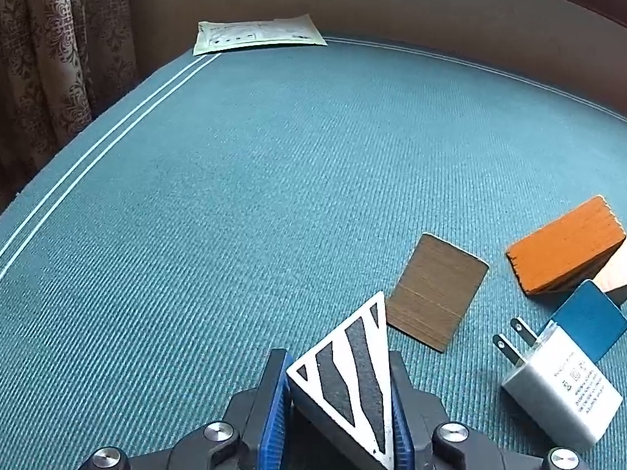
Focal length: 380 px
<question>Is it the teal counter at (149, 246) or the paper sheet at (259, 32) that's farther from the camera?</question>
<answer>the paper sheet</answer>
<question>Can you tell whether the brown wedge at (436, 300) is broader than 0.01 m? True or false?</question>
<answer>true</answer>
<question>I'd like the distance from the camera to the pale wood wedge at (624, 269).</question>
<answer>15.3 cm</answer>
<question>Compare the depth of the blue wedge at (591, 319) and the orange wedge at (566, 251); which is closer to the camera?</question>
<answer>the blue wedge</answer>
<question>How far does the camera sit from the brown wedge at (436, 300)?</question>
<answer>14.1 cm</answer>
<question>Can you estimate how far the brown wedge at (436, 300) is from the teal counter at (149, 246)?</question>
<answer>13.2 cm</answer>
